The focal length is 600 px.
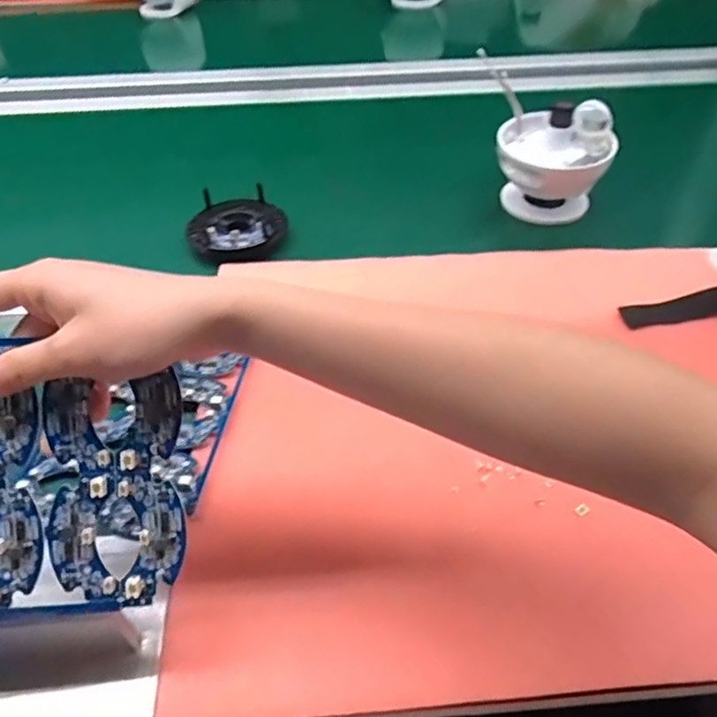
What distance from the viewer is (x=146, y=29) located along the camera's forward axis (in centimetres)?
117.8

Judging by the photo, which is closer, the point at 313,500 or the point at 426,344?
the point at 426,344

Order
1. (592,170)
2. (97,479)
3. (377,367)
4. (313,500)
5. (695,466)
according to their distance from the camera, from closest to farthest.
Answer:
(695,466), (377,367), (97,479), (313,500), (592,170)

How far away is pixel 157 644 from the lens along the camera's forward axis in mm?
347

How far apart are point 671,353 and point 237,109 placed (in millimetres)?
669

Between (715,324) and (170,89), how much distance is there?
0.824 metres

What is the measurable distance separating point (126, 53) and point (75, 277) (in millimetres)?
1153

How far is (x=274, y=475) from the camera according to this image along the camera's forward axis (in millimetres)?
429

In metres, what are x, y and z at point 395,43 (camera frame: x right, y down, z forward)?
(0.074, -0.637, 1.217)

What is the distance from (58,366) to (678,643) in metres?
0.372

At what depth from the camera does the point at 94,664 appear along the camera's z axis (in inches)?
13.34

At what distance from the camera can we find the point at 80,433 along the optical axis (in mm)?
304

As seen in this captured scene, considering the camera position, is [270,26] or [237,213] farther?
[270,26]

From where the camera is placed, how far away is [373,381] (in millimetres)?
282

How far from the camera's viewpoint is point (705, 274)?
22.79 inches

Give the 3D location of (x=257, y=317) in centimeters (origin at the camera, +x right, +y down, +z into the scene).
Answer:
(-4.6, -1.9, 27.6)

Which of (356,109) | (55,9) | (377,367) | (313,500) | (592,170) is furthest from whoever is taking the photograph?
(55,9)

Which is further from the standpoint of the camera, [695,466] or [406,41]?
[406,41]

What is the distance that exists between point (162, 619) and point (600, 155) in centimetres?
57.6

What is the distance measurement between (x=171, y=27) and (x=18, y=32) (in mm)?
429

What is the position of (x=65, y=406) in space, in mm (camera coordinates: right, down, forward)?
(-147, 24, 301)

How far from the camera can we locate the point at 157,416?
1.010ft

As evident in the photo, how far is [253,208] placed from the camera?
64.6 centimetres
